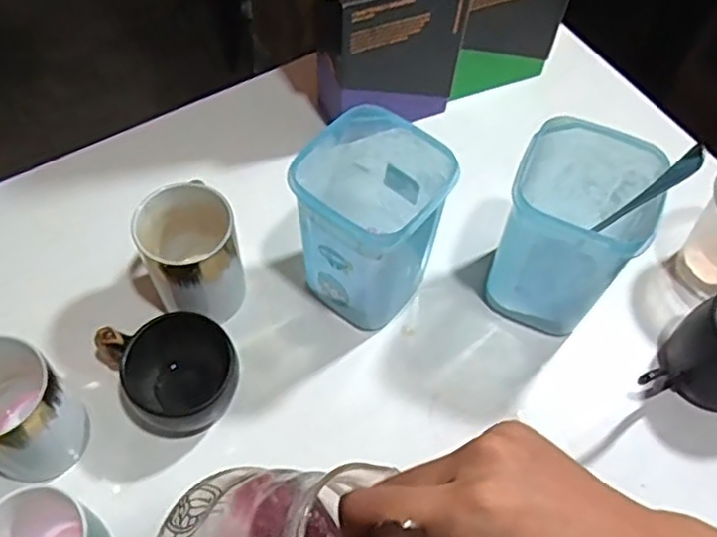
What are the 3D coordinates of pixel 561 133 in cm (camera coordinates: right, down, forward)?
(15.0, -10.0, 51.0)

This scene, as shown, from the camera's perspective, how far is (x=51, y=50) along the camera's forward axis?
2.069 m

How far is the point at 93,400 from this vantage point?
52.6 centimetres

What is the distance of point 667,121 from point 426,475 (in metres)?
0.584

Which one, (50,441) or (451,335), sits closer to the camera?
(50,441)

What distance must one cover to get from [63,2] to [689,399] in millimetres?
2158

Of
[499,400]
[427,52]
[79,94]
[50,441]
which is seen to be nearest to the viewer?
[50,441]

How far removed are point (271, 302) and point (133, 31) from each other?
1.824 metres

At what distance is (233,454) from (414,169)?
0.822ft

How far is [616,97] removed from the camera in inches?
28.69

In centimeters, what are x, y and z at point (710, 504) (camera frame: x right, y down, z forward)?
(26.0, 17.5, 50.7)

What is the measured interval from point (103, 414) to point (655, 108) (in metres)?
0.601

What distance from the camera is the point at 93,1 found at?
2131 mm

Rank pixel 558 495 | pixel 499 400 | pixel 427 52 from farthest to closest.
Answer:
pixel 427 52
pixel 499 400
pixel 558 495

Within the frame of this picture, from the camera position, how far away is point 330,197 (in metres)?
0.558

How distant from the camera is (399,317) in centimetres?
56.7

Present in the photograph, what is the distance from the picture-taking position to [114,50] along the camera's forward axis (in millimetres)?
2089

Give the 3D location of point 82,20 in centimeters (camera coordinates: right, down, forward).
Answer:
(-84.7, -76.3, 211.6)

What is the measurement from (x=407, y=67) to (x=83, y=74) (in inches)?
67.61

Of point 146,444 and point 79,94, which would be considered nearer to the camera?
point 146,444

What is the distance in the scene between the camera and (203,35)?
6.829ft

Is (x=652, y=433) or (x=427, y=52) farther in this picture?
(x=427, y=52)

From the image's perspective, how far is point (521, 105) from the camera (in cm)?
74.1
